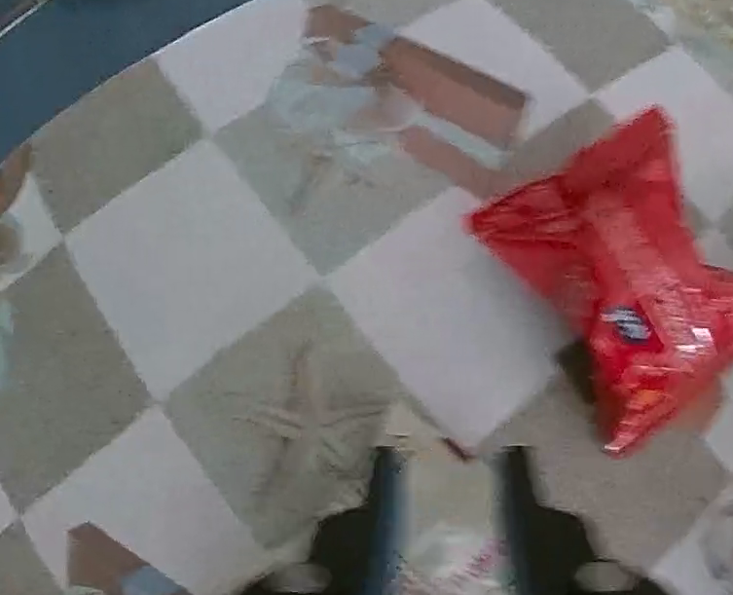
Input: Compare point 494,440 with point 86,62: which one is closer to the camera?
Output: point 494,440
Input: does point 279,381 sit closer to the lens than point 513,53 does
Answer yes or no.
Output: yes
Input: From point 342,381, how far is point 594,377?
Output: about 7.5 cm
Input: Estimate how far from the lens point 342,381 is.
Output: about 16.9 cm
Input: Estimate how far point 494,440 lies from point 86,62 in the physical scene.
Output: about 20.5 cm
